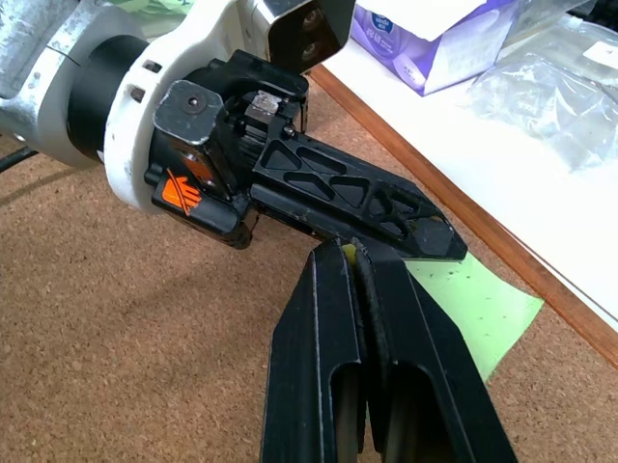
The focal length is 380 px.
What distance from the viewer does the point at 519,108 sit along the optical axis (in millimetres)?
316

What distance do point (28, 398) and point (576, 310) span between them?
10.40 inches

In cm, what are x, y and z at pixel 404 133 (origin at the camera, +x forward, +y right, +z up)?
(29.0, 7.6, 7.4)

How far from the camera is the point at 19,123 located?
115mm

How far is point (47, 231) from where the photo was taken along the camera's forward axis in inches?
7.46

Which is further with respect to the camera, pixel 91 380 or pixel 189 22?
pixel 91 380

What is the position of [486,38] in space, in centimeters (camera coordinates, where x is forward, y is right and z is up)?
(31.2, 15.0, 16.0)

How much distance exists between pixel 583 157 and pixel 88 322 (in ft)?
1.14

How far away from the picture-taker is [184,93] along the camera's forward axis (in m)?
0.09

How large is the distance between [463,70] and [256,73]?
0.27m

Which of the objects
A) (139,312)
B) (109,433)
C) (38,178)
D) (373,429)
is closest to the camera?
(373,429)

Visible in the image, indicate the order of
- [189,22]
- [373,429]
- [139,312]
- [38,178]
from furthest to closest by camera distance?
[38,178]
[139,312]
[189,22]
[373,429]

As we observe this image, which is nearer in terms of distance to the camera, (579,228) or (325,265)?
(325,265)

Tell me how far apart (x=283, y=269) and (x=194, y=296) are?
0.151ft

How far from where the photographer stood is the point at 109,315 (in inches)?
6.70

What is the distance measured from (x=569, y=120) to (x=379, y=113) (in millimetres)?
150

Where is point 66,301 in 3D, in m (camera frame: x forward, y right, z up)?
(0.171, -0.108, -0.032)

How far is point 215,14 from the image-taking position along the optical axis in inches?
4.64

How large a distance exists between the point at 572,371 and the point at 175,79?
0.22 metres

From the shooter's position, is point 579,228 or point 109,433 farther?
point 579,228

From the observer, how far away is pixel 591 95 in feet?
0.96

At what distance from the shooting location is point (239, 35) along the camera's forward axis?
13.5cm

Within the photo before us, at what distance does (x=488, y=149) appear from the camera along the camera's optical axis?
11.54 inches
